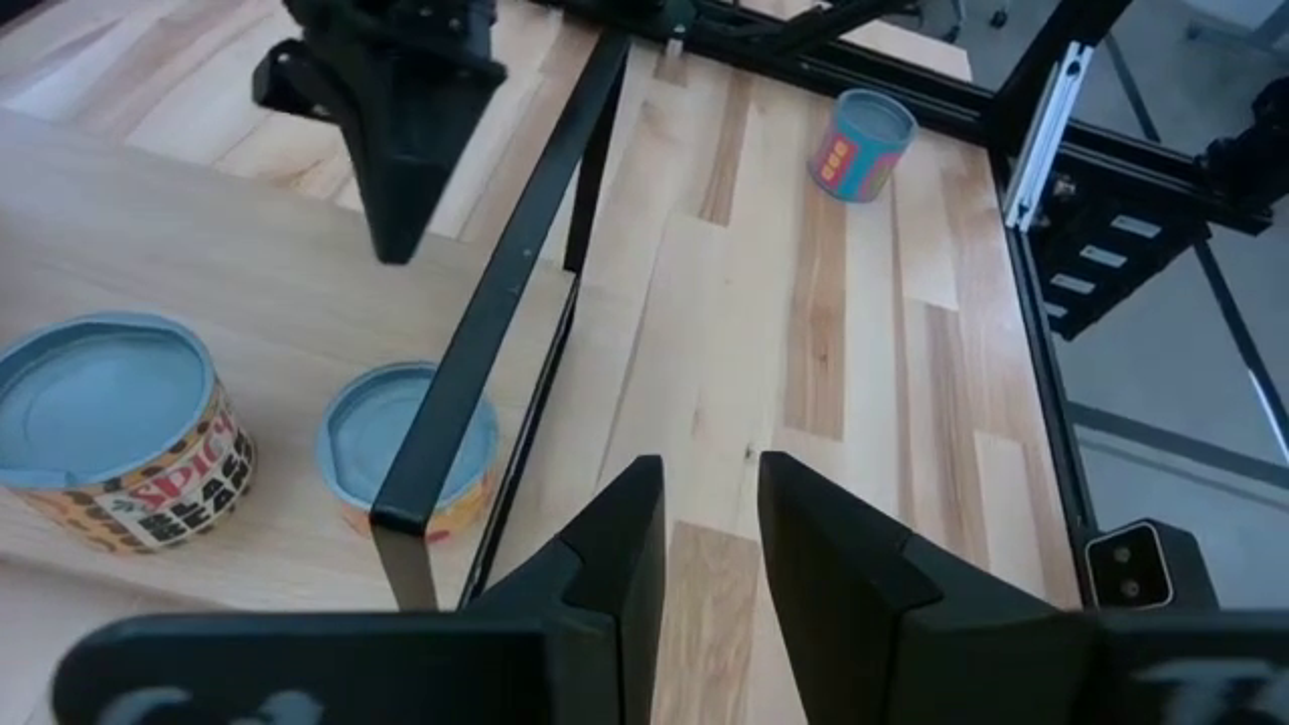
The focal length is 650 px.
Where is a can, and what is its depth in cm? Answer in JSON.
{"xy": [127, 450], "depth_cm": 19.9}
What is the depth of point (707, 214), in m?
0.471
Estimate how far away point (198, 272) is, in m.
0.299
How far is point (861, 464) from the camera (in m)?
0.376
